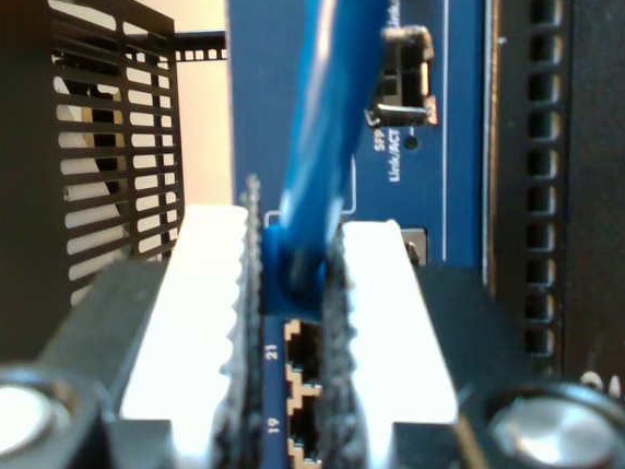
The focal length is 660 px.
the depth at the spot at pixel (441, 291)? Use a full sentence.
Measured from the camera, the spot at pixel (441, 291) is 8.9 cm away.

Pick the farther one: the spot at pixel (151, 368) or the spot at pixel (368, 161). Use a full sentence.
Of the spot at pixel (151, 368) and the spot at pixel (368, 161), the one sitting further away is the spot at pixel (368, 161).

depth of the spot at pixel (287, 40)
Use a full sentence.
In this image, the depth of the spot at pixel (287, 40) is roughly 12.1 cm.

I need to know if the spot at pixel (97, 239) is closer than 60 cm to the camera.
Yes

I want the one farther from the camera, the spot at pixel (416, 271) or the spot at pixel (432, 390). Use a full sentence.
Of the two, the spot at pixel (416, 271) and the spot at pixel (432, 390), the farther is the spot at pixel (416, 271).

